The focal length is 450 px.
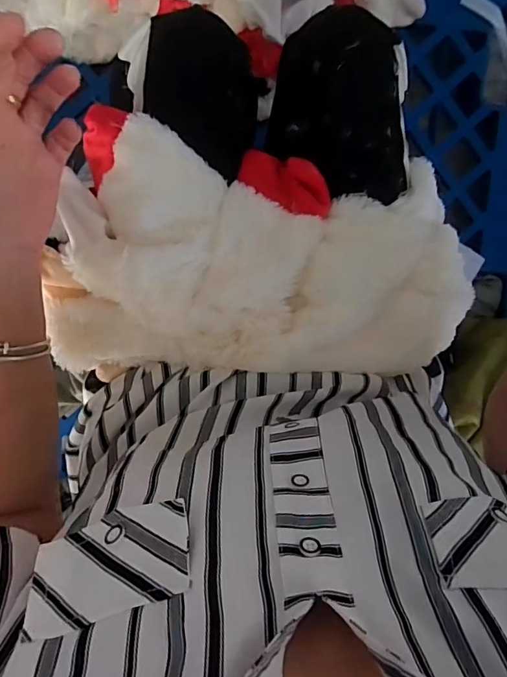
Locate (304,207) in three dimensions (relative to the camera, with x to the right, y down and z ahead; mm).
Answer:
(47, -119, 409)

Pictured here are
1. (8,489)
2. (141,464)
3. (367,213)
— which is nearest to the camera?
(141,464)

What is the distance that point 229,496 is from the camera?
0.255m

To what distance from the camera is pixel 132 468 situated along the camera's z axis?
291mm

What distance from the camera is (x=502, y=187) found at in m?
1.003

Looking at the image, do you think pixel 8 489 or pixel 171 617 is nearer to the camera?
pixel 171 617

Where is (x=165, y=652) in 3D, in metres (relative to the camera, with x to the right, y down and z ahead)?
(-0.038, 0.134, 0.189)

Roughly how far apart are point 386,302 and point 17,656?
0.346 m

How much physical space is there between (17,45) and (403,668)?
0.399 m

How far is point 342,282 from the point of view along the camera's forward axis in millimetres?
396

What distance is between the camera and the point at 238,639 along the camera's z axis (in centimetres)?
18.9

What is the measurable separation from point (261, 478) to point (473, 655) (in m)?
0.132

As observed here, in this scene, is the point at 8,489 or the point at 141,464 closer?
the point at 141,464

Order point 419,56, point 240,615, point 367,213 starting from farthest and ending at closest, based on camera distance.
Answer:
point 419,56, point 367,213, point 240,615

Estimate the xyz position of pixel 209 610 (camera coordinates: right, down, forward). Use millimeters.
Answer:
(-20, 123, 200)

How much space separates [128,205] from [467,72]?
836mm

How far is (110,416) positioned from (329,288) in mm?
225

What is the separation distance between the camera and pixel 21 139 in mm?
316

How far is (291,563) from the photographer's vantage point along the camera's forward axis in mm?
221

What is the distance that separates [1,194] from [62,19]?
1.942 ft

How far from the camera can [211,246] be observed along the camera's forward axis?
393 millimetres

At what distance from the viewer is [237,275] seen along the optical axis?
0.392m

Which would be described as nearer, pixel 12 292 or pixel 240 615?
pixel 240 615
